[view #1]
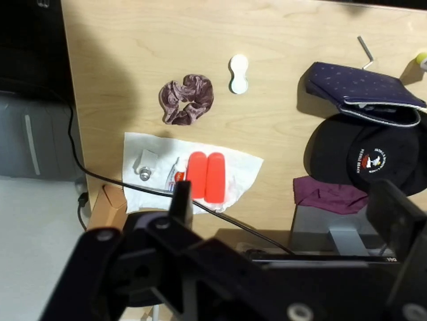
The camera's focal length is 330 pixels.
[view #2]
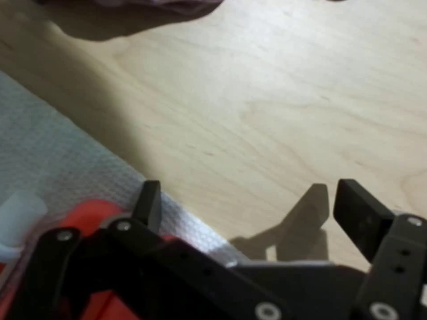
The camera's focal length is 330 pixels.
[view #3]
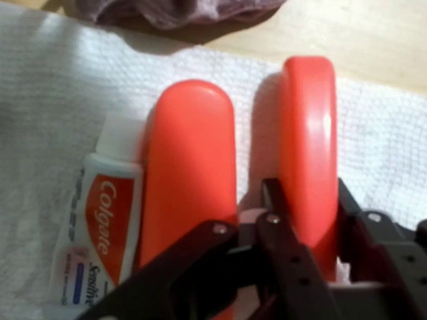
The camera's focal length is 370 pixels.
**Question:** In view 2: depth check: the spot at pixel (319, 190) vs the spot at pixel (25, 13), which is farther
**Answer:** The spot at pixel (319, 190).

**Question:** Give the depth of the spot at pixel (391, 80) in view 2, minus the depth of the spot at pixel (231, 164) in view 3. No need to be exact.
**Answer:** 0.03 meters.

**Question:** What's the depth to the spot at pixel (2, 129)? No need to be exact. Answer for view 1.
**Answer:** Around 1.16 meters.

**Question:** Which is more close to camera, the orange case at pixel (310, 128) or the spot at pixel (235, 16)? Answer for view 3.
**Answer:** The orange case at pixel (310, 128).

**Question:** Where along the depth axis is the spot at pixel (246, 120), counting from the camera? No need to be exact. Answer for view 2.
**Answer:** Around 0.17 meters.

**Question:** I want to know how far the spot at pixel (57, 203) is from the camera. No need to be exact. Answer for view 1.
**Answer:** Around 1.32 meters.

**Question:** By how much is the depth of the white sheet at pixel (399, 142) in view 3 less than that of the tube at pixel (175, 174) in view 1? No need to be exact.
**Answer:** 0.49 meters.

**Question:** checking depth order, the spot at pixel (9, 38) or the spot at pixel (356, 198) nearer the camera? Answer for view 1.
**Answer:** The spot at pixel (356, 198).

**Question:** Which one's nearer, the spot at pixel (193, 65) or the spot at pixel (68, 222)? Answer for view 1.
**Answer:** The spot at pixel (193, 65).

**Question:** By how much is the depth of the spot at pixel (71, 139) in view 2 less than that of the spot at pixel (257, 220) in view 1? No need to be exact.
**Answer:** 0.61 meters.

